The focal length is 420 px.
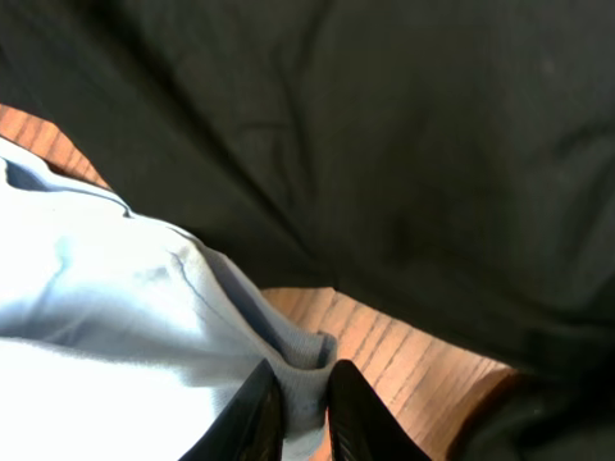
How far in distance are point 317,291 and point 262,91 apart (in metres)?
0.100

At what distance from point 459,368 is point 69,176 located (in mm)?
219

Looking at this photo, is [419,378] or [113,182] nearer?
[113,182]

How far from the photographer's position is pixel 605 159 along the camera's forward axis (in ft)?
0.619

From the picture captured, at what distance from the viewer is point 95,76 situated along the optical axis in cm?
16.8

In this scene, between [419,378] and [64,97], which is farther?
[419,378]

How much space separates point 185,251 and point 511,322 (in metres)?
0.164

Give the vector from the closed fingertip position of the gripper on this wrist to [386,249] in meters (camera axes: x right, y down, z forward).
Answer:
(0.039, -0.025, 0.106)

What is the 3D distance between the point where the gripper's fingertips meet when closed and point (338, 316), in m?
0.120

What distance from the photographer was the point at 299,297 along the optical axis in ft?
0.694

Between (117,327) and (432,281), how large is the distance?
156mm

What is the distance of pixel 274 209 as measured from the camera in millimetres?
196

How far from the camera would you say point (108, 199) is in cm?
19.7

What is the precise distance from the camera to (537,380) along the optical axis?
214 millimetres

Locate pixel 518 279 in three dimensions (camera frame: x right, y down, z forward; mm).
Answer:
(103, 24, 203)

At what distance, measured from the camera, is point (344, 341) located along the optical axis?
8.50 inches

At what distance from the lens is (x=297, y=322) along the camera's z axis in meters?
0.214

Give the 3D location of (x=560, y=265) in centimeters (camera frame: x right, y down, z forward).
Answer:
(12.2, 1.7, 20.0)

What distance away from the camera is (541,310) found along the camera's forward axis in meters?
0.206

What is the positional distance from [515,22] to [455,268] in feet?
0.370

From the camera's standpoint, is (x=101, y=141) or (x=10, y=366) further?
(x=10, y=366)

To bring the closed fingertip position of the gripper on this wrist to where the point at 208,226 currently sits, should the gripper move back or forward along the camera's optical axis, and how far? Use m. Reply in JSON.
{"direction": "forward", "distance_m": 0.100}

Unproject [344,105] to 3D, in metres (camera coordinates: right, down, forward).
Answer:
(0.017, -0.056, 0.187)

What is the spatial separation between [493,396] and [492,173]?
0.387 ft

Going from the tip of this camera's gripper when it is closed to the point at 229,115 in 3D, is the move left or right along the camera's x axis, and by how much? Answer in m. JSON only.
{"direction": "left", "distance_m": 0.035}
